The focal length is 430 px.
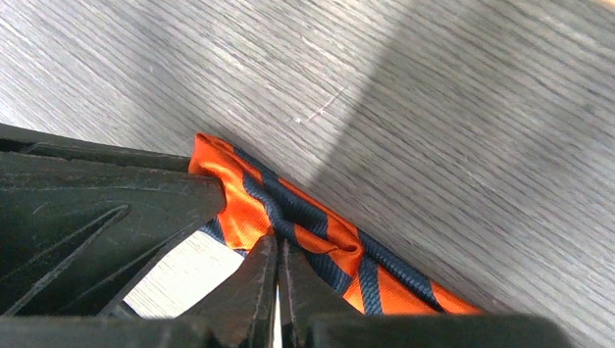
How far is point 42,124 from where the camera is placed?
0.690 feet

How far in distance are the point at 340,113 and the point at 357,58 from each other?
17 millimetres

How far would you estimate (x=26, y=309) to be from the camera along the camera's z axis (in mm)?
114

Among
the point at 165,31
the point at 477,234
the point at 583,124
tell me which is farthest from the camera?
the point at 165,31

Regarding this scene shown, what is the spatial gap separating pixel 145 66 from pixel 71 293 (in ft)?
0.283

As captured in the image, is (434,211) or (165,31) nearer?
(434,211)

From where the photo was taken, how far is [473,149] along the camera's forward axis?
0.114 m

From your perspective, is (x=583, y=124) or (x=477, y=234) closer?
(x=583, y=124)

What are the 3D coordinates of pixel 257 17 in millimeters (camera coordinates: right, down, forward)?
(-15, -47, 130)

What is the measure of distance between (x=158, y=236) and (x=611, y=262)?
0.425ft

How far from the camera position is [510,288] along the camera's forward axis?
123 mm

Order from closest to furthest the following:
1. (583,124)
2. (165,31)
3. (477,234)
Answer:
(583,124) → (477,234) → (165,31)

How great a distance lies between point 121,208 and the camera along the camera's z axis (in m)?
0.125

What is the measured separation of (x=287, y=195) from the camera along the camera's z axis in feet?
0.471

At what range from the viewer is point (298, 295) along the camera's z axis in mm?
91

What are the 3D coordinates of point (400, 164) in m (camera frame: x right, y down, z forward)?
(0.027, -0.003, 0.125)

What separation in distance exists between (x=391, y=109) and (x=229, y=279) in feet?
0.210

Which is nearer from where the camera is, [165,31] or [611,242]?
[611,242]

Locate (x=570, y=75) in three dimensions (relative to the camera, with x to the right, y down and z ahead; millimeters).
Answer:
(58, -22, 98)

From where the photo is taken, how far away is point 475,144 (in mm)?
113

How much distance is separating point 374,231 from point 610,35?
0.078 meters

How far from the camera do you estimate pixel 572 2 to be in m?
0.093
